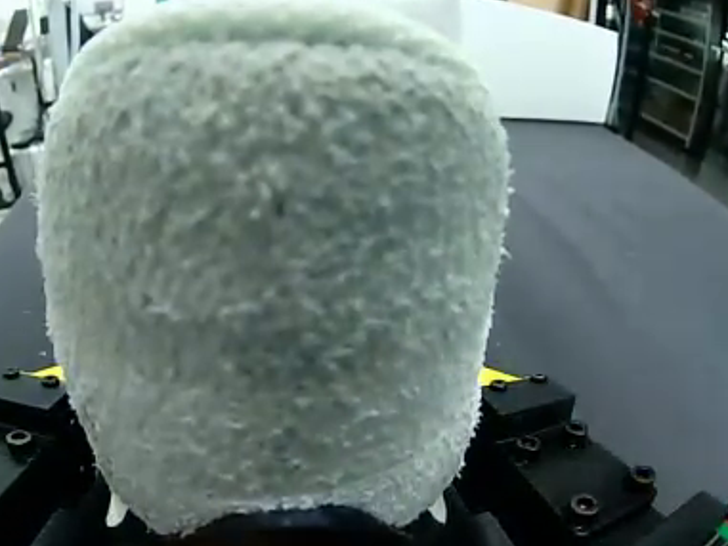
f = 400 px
Depth reading at the spot at (4,249) (centimetres)?
Around 16.4 centimetres
What's the distance to the spot at (251,396) from the camera position (centimetres)?
Around 4.5 centimetres
Which is nearer to us in this shot, the spot at (37,41) or the spot at (50,359)?
The spot at (50,359)
Which is closest to the camera between the spot at (37,434) and the spot at (488,346)?
The spot at (37,434)
depth from camera for the spot at (253,182)
[centimetres]
Around 3.9 centimetres
what is distance between the spot at (37,434) and the spot at (488,346)
[centimetres]
Around 15.7 centimetres
